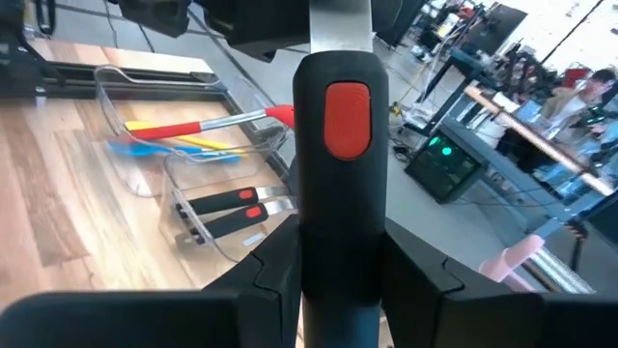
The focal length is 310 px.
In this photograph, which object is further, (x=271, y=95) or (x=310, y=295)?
(x=271, y=95)

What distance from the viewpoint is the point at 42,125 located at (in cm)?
44.1

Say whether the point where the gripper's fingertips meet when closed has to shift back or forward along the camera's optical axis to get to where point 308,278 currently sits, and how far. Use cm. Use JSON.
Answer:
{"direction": "back", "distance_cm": 1.9}

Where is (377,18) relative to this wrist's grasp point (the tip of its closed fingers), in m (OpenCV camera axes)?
(0.015, -0.078, 0.010)

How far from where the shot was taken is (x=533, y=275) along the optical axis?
0.271 m

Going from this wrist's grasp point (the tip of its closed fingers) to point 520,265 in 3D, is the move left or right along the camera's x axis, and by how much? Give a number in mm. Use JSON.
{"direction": "right", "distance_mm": 175}

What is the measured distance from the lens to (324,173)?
8.3 centimetres

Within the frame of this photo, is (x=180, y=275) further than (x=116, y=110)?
No

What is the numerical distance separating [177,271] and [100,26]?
278.0cm

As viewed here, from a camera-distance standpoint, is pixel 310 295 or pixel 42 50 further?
pixel 42 50

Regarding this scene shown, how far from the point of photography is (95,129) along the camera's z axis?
1.570ft

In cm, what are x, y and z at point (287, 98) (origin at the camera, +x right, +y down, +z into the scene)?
(-21.1, -73.1, 298.5)

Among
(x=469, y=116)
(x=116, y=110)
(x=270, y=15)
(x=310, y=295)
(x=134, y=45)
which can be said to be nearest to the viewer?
(x=310, y=295)

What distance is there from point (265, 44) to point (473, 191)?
3.402 meters

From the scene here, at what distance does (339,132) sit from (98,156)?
47.9cm

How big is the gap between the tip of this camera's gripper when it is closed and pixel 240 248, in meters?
0.358

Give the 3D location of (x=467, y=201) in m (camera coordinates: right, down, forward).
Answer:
(1.554, 0.260, 3.063)

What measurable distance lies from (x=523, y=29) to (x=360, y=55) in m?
3.861

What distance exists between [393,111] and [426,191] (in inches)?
53.47

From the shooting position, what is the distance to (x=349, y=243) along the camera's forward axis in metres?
0.086

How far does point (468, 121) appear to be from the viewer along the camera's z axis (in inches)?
120.80

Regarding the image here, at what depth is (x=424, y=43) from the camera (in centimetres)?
396.8

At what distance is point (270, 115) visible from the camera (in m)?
0.526

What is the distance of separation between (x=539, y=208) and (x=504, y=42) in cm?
162.4

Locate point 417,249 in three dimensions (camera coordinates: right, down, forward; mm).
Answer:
(26, 18, 75)

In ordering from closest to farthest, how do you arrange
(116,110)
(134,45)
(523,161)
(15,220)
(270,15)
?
(270,15), (15,220), (116,110), (134,45), (523,161)

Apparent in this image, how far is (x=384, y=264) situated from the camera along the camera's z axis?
0.086 m
